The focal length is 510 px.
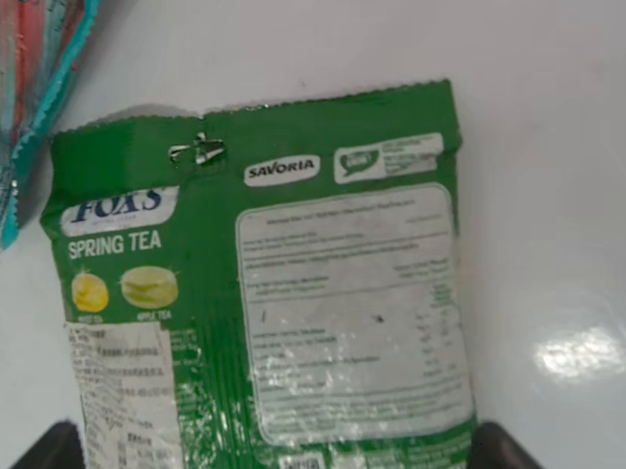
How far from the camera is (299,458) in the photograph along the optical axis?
5.56 inches

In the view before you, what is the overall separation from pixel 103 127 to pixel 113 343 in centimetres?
6.5

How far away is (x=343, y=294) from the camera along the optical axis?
135mm

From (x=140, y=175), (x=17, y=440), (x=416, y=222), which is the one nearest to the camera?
(x=416, y=222)

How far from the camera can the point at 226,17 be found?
0.151 m

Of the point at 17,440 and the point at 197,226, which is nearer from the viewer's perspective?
the point at 197,226

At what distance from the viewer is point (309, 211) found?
135 millimetres

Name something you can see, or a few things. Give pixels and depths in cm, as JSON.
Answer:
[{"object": "green packet", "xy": [271, 283], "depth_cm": 13.7}]

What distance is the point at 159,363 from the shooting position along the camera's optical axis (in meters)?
0.146

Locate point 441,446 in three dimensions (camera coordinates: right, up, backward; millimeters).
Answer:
(31, -49, -139)

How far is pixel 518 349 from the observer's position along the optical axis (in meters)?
0.155

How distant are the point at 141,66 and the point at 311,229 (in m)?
0.078

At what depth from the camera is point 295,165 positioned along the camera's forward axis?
5.47 inches

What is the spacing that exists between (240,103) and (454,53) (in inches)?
2.55

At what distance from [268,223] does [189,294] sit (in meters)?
0.029

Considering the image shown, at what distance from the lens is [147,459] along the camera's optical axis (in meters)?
0.150

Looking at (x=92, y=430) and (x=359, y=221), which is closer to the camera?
(x=359, y=221)

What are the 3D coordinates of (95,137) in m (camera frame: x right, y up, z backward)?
(-0.073, 0.031, -0.162)
